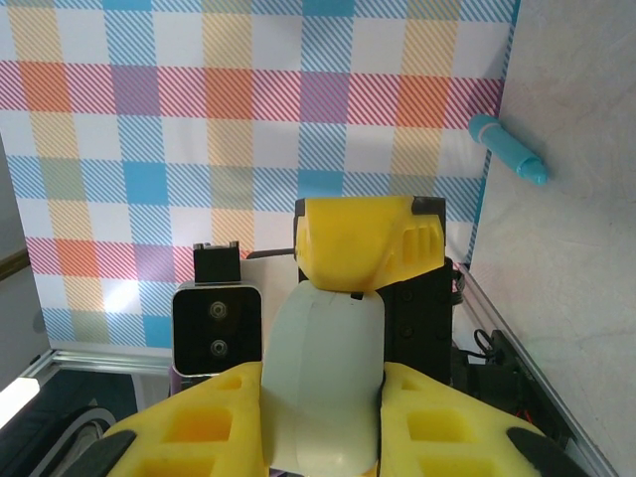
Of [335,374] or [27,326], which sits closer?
[335,374]

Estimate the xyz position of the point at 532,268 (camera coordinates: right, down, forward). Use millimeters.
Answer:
(288, 38, 510)

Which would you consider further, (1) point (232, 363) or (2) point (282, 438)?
(1) point (232, 363)

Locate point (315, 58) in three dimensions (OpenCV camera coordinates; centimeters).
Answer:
(0.4, -31.8, 68.1)

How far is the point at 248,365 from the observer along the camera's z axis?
85mm

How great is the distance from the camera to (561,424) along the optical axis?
42.1 centimetres

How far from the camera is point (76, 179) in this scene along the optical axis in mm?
789

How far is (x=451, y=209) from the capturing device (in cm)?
75.7

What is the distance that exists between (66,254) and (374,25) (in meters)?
0.78

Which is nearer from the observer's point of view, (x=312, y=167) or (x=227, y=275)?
(x=227, y=275)

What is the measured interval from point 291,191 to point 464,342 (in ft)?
1.45

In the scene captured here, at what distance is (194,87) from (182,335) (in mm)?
643

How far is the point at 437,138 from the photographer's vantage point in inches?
28.10

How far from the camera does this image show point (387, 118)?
0.71 meters

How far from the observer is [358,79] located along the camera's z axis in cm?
68.9

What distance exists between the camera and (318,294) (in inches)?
3.31

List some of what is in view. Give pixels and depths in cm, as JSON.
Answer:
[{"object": "case", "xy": [323, 378], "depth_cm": 7.3}]

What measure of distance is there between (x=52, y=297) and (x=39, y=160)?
1.045 feet
